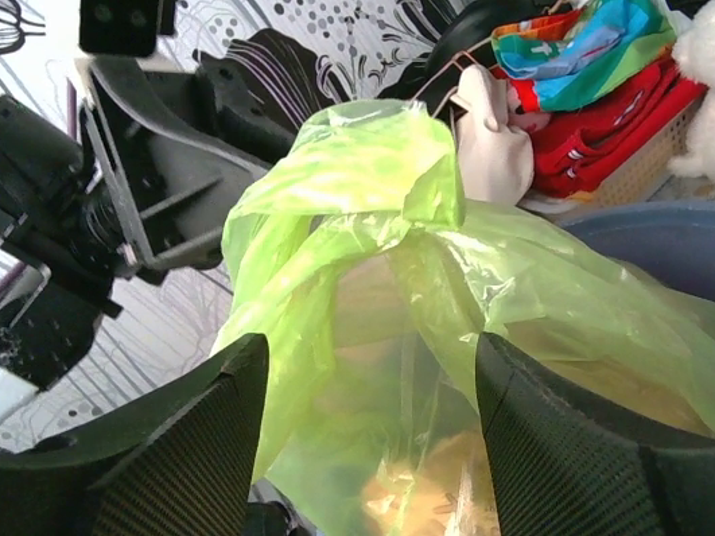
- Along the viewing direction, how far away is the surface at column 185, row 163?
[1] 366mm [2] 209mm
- 2
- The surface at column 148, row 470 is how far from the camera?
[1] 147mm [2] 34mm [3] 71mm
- 3
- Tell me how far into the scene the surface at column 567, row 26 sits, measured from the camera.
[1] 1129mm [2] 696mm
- 2
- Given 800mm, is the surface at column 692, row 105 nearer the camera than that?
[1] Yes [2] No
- 1
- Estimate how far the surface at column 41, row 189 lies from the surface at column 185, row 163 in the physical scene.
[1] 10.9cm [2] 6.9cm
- 1
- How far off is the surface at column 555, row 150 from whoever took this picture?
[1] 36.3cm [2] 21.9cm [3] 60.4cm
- 3
